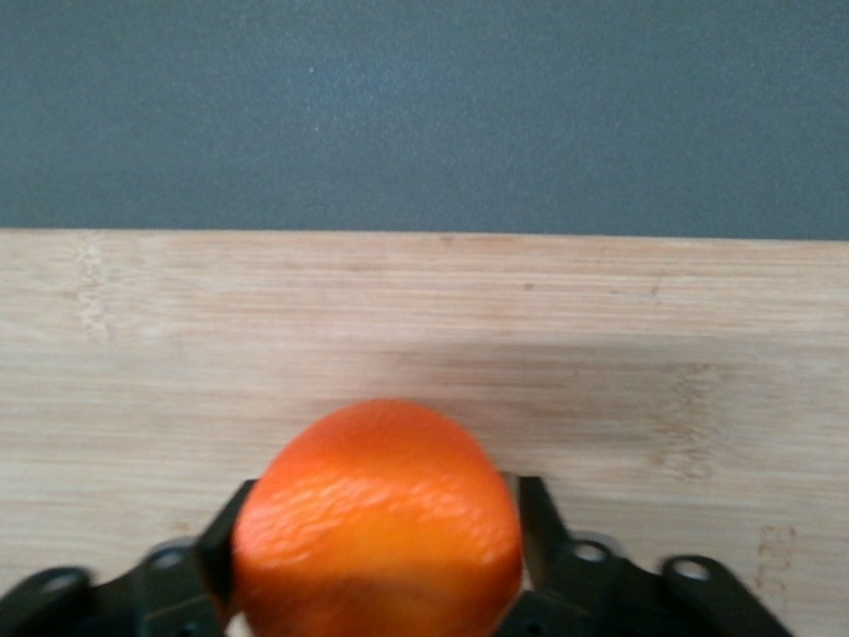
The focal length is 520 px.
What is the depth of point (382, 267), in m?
0.151
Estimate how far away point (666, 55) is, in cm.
14.6
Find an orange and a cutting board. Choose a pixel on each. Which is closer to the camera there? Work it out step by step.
Orange: at (376, 530), depth ≈ 10.9 cm
Cutting board: at (665, 377), depth ≈ 14.9 cm
Compare the depths: 10.9 < 14.9
Closer to the camera: orange
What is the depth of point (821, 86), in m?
0.145
